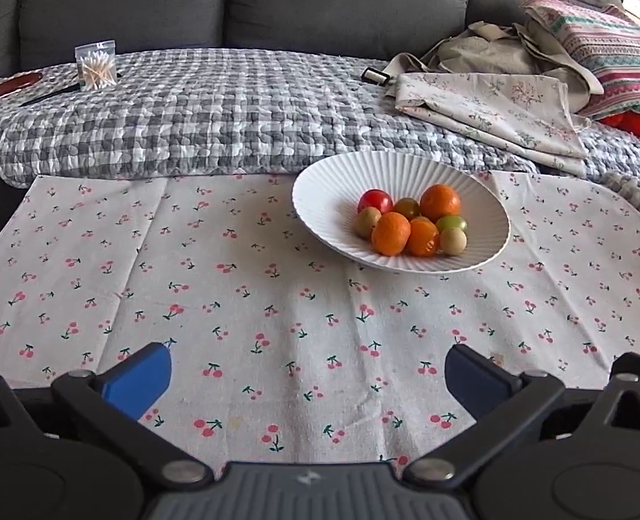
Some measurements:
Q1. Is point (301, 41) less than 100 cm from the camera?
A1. yes

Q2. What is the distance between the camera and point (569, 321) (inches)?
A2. 13.3 in

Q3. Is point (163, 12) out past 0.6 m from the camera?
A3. yes

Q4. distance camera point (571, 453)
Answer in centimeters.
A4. 5.9 cm

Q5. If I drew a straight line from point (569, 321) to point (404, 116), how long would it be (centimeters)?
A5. 35.3 cm

